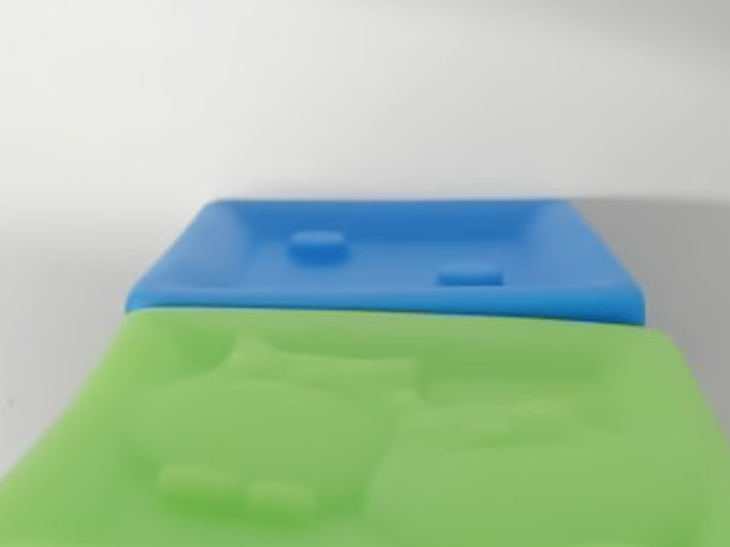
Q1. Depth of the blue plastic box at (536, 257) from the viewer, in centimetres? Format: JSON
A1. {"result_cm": 13.6}

